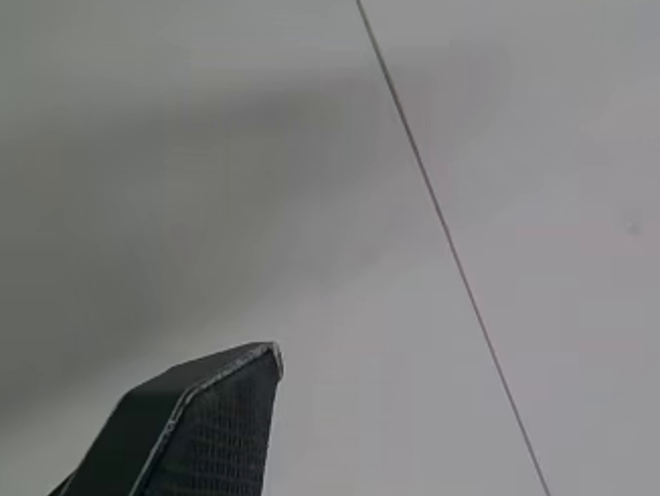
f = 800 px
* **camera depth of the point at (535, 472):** 30.5 centimetres
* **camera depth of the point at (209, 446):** 7.9 centimetres
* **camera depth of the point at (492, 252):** 30.8 centimetres
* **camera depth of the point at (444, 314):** 28.6 centimetres
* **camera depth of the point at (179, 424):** 7.4 centimetres
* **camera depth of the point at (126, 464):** 6.9 centimetres
